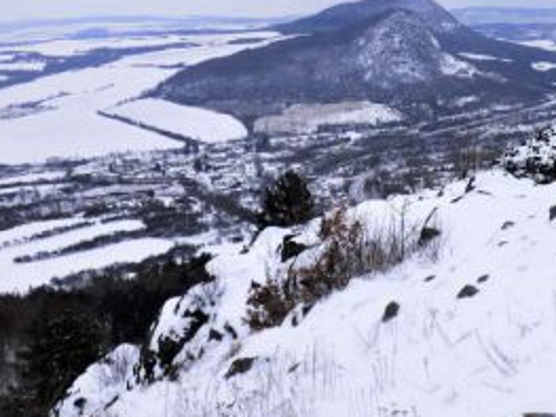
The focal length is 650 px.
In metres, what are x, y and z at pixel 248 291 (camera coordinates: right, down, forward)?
(-0.47, 1.61, 12.90)

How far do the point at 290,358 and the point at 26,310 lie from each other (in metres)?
51.6

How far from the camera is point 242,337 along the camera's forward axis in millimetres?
11264

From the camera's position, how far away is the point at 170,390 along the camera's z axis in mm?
9226

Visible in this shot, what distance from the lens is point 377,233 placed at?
12259 millimetres

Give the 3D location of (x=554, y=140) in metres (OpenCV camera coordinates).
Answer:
(7.30, -1.78, 16.00)

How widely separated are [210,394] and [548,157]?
11169 millimetres

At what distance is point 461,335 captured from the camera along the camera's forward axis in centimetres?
706

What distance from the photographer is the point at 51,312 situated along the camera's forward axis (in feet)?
137

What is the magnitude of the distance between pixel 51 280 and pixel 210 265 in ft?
184

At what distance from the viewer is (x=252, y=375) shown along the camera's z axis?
818cm

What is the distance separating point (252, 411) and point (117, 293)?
4597cm

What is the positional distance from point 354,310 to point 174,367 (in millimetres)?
3925

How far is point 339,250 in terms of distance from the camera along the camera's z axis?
1178 cm

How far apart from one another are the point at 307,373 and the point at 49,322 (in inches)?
1121

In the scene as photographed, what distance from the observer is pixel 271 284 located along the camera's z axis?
12.0 meters

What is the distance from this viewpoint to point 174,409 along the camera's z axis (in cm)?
760

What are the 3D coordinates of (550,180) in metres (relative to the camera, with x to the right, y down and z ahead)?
(6.54, -0.65, 14.58)
